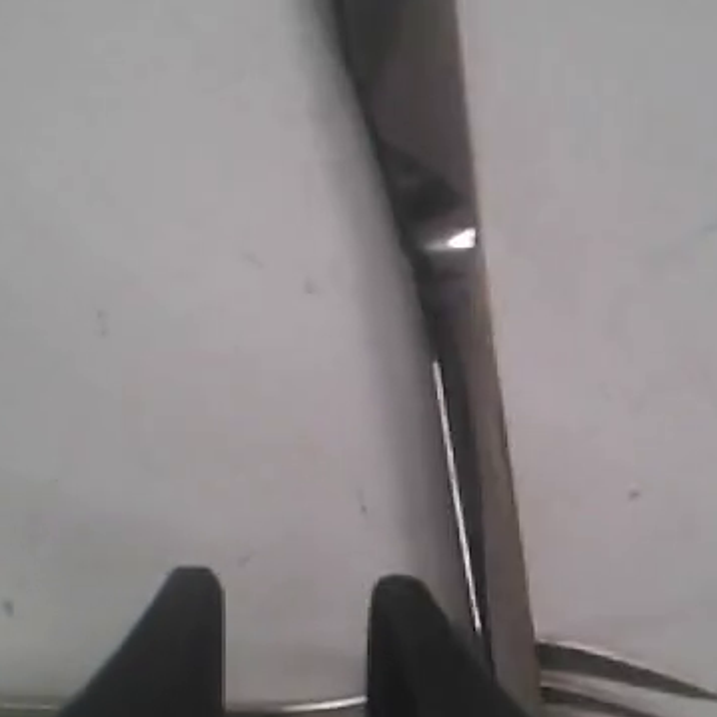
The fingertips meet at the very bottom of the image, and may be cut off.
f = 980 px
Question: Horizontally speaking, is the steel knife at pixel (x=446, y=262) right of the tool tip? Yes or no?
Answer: yes

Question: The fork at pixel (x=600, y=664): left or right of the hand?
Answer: right

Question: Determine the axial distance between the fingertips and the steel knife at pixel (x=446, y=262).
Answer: 4.1 cm

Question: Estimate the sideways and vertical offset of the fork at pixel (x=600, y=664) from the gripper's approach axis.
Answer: right: 5.3 cm, down: 2.8 cm

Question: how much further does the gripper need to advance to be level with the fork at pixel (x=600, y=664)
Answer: 5.1 cm

